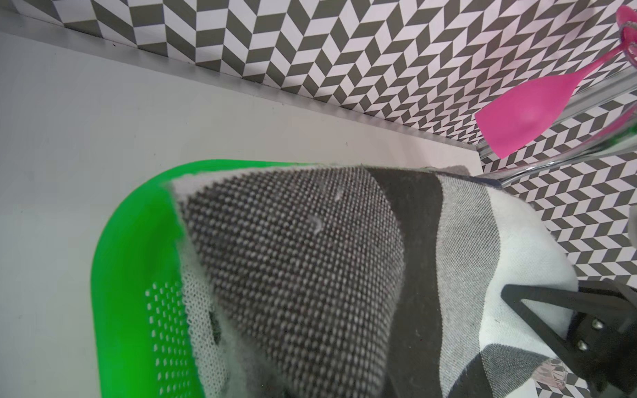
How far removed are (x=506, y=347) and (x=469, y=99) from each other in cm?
41.1

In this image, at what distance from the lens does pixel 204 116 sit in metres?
0.285

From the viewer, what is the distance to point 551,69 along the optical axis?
404 mm

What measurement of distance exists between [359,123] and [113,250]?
1.225 feet

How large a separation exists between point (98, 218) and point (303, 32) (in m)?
0.269

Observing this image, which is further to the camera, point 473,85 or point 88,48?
point 473,85

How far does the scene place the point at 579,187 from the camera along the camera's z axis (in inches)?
20.32

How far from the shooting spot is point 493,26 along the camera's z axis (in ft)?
0.969

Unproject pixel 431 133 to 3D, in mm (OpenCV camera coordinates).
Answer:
(276, -148, 552)

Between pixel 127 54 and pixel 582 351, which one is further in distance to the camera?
pixel 127 54

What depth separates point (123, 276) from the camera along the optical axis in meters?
0.133

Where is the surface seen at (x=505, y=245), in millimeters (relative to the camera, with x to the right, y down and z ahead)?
(162, 37, 191)

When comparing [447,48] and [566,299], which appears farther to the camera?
[447,48]

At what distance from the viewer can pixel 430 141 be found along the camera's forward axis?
0.531m

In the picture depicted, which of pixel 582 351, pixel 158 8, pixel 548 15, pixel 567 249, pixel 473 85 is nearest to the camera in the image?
pixel 582 351

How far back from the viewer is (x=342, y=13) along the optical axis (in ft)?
0.824

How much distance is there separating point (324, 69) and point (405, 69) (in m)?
0.124

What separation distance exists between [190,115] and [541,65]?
0.560 meters

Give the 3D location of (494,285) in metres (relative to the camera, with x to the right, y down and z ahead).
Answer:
(0.162, 0.074, 0.203)

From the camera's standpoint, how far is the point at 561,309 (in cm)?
19.6

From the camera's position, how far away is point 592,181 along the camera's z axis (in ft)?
1.633

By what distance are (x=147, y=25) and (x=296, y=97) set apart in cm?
18.6

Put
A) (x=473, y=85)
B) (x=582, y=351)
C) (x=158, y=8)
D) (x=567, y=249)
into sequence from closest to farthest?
(x=582, y=351)
(x=158, y=8)
(x=473, y=85)
(x=567, y=249)
